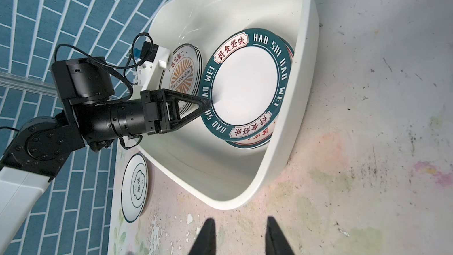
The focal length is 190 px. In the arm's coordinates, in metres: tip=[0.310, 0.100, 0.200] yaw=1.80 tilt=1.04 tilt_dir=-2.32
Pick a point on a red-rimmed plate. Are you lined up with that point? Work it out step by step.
Red-rimmed plate: pixel (252, 142)
Where the gripper would land if lowered vertically: (346, 203)
Error right in the picture: about -0.110 m
Error up in the picture: about 0.078 m
Picture right, in the arm's axes = (cos(yaw), sin(yaw)) = (cos(1.80), sin(1.80)) = (-0.227, 0.974)
Picture up, in the arm's axes = (-sin(yaw), cos(yaw)) = (-0.974, -0.227)
Move = error right * picture right + error up * picture up = -0.110 * (-0.227, 0.974) + 0.078 * (-0.974, -0.227) = (-0.051, -0.125) m
New position = tip + move = (0.310, 0.100) + (-0.051, -0.125) = (0.259, -0.025) m
Length of the move = sqrt((-0.051)^2 + (-0.125)^2) = 0.135 m
Lined up (within 0.02 m)? 0.135 >= 0.02, so no
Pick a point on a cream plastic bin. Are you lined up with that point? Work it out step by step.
Cream plastic bin: pixel (311, 24)
Where the gripper would land if lowered vertically: (346, 203)
Error right in the picture: about 0.018 m (as if seen from straight overhead; perspective puts the point's pixel left of the landing spot)
Error up in the picture: about 0.173 m
Picture right, in the arm's axes = (cos(yaw), sin(yaw)) = (cos(1.80), sin(1.80)) = (-0.227, 0.974)
Picture up, in the arm's axes = (-sin(yaw), cos(yaw)) = (-0.974, -0.227)
Move = error right * picture right + error up * picture up = 0.018 * (-0.227, 0.974) + 0.173 * (-0.974, -0.227) = (-0.173, -0.022) m
New position = tip + move = (0.310, 0.100) + (-0.173, -0.022) = (0.137, 0.078) m
Length of the move = sqrt((-0.173)^2 + (-0.022)^2) = 0.174 m
Lined up (within 0.02 m)? 0.174 >= 0.02, so no
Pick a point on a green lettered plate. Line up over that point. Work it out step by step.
Green lettered plate: pixel (248, 82)
Where the gripper would land if lowered vertically: (346, 203)
Error right in the picture: about -0.118 m
Error up in the picture: about 0.178 m
Picture right, in the arm's axes = (cos(yaw), sin(yaw)) = (cos(1.80), sin(1.80)) = (-0.227, 0.974)
Picture up, in the arm's axes = (-sin(yaw), cos(yaw)) = (-0.974, -0.227)
Move = error right * picture right + error up * picture up = -0.118 * (-0.227, 0.974) + 0.178 * (-0.974, -0.227) = (-0.147, -0.155) m
New position = tip + move = (0.310, 0.100) + (-0.147, -0.155) = (0.163, -0.055) m
Length of the move = sqrt((-0.147)^2 + (-0.155)^2) = 0.214 m
Lined up before the move (within 0.02 m)? 0.214 >= 0.02, so no
